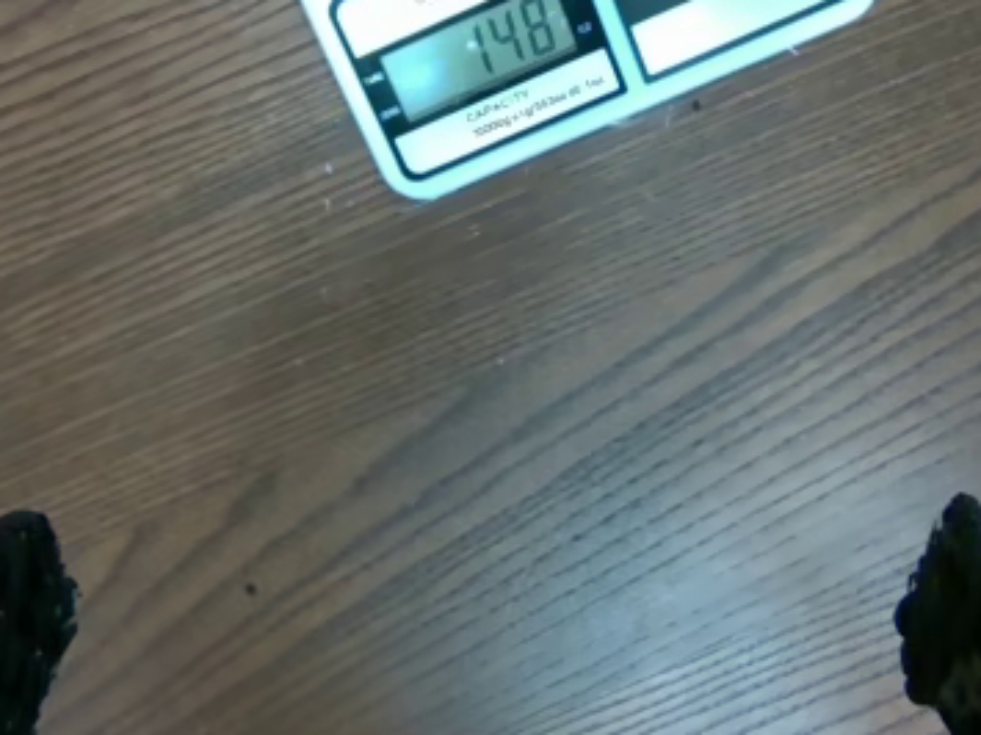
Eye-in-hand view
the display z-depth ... 9.9 inches
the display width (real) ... 0.8 inches
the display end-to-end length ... 2.1 inches
